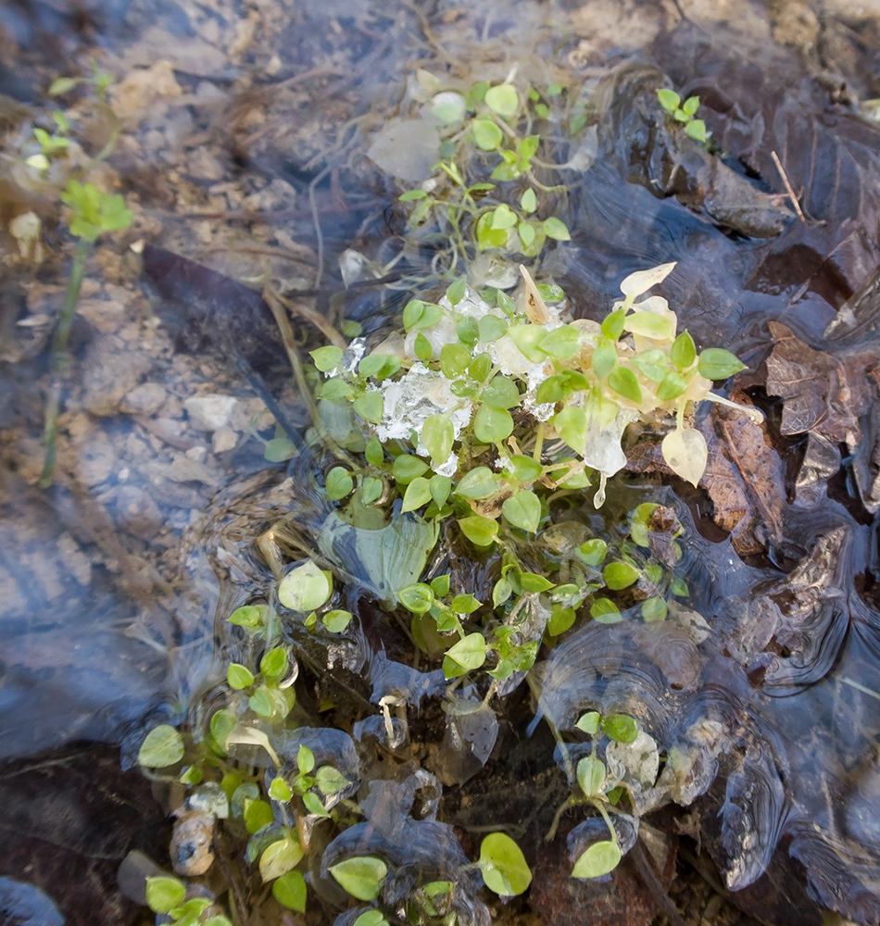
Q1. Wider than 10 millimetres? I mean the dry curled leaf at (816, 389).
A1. yes

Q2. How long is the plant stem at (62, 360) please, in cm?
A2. Best guess, 7.1 centimetres.

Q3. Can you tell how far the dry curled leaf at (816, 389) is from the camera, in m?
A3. 0.207 metres or so.

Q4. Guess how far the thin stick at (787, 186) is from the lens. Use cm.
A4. Somewhere near 23.3 centimetres.

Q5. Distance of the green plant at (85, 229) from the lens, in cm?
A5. It's 23.3 centimetres away.

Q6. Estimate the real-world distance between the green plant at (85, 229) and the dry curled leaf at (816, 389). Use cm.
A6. About 20.7 centimetres apart.

